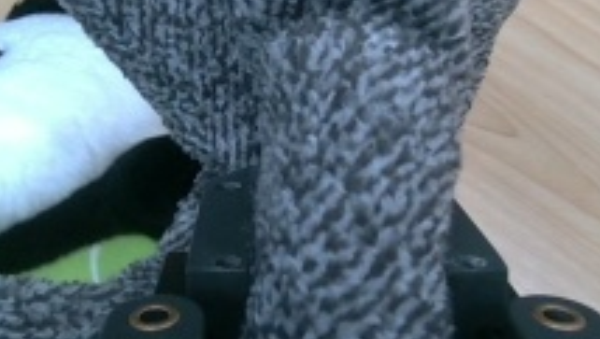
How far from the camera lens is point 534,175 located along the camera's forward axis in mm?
250

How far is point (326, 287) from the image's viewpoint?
0.229ft

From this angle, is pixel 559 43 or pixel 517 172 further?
pixel 559 43

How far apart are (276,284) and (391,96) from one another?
27 millimetres

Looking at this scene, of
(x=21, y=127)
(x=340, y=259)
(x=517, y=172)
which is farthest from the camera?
(x=517, y=172)

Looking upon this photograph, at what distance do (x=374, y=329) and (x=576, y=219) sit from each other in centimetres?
19.9

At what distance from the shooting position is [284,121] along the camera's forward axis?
0.078 meters

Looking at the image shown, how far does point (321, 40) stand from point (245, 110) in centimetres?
3.1

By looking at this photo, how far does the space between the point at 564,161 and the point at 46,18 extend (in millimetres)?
207

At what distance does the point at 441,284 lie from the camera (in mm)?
74

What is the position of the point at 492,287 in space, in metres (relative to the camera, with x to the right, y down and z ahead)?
(0.025, 0.015, 0.079)

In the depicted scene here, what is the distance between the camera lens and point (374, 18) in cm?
7.8

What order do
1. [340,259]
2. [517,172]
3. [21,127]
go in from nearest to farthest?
[340,259], [21,127], [517,172]

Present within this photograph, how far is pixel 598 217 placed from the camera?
24.0cm

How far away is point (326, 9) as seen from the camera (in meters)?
0.079

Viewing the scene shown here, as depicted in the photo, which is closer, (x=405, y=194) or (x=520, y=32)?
(x=405, y=194)

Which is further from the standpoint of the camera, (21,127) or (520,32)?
(520,32)

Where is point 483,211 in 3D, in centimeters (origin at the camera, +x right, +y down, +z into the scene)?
(7.3, 1.7, 24.5)

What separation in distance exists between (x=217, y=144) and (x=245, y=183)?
0.012 meters

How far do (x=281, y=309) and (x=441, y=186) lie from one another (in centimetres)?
2.5

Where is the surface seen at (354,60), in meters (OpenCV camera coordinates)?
(0.007, -0.013, 0.076)

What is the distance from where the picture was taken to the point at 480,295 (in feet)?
0.260

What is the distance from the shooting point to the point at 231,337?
0.254ft
